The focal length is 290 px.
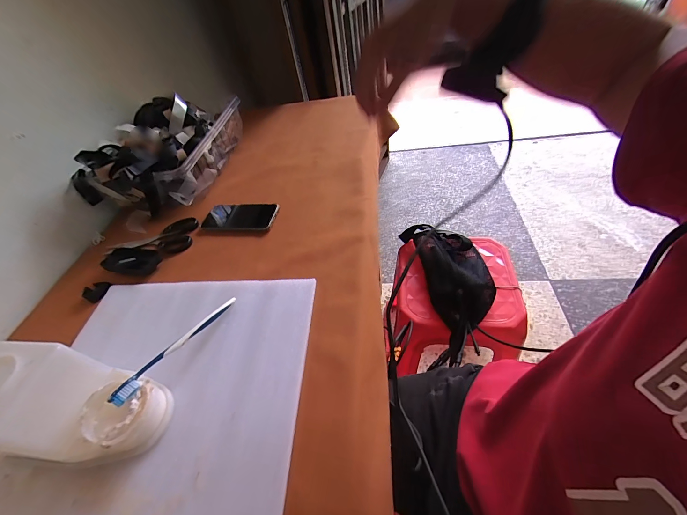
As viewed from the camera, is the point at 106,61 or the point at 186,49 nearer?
the point at 106,61

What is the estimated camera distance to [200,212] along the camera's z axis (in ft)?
2.095

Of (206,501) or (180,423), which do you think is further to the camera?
(180,423)

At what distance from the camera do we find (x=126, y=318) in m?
0.453

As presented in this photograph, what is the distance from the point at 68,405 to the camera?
0.315 m

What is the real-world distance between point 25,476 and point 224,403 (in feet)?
0.744

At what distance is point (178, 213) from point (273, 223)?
0.233 meters

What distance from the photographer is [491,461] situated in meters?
0.277

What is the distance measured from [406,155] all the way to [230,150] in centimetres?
107.3

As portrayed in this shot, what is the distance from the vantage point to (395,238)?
1.371 metres

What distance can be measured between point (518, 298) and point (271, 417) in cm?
58.2

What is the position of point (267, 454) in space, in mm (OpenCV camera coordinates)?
(-82, 213, 317)

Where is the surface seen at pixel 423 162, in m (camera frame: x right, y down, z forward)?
(0.420, -0.504, 1.548)

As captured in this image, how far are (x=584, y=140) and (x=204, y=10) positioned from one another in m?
1.763

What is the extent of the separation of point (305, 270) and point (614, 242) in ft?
4.436

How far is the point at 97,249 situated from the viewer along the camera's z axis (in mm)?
607

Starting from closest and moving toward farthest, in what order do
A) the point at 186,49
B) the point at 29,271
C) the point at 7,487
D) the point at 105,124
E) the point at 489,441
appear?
the point at 489,441 → the point at 7,487 → the point at 29,271 → the point at 105,124 → the point at 186,49

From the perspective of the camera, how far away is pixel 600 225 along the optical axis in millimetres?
1244

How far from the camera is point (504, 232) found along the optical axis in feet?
4.261

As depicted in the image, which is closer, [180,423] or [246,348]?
[180,423]

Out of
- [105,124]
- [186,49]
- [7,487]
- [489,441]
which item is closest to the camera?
[489,441]

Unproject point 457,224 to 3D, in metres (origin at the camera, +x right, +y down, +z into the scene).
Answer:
(0.529, -0.152, 1.364)

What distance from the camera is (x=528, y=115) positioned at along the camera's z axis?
4.595 feet
